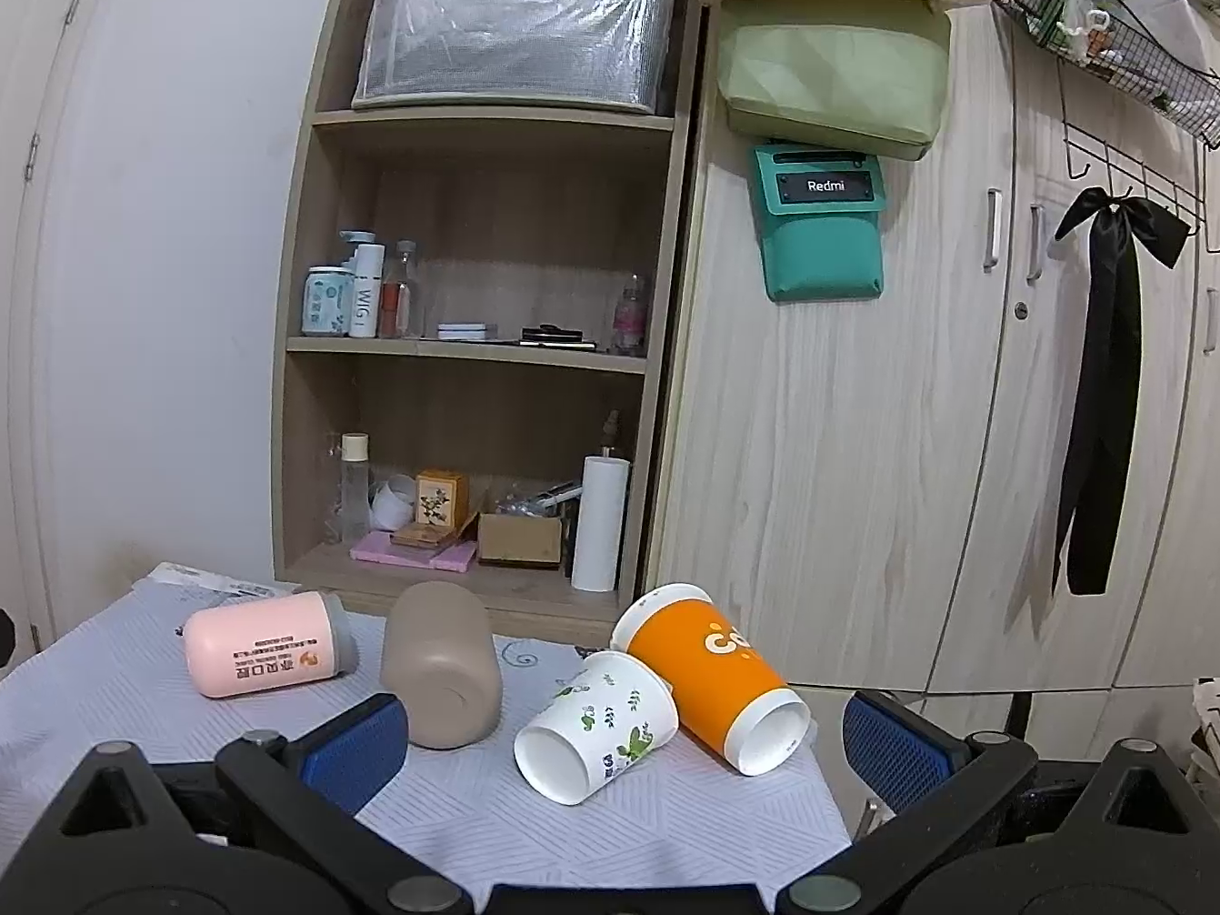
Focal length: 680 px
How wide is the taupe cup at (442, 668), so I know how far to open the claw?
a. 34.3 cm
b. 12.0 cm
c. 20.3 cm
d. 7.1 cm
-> d
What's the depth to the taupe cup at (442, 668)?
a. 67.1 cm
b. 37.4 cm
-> b
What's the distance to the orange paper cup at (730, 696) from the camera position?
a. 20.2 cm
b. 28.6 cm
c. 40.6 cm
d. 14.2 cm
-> c
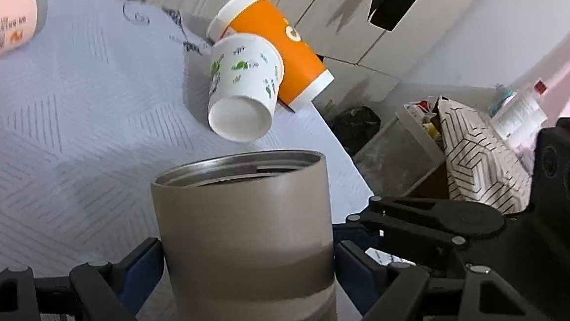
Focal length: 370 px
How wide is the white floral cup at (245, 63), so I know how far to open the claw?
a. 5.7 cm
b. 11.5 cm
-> a
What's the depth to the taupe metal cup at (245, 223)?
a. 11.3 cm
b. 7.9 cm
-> a
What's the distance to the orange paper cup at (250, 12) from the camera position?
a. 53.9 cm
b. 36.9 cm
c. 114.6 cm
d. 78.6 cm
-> b
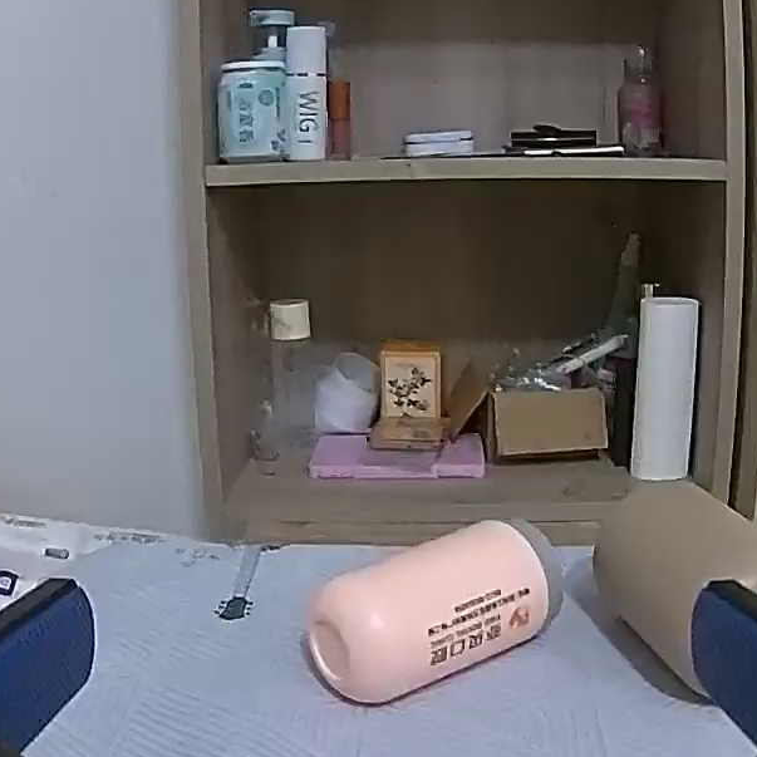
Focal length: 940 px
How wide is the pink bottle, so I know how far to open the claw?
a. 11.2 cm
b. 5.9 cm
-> b
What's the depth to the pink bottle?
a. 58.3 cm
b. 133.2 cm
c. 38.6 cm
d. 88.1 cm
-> c
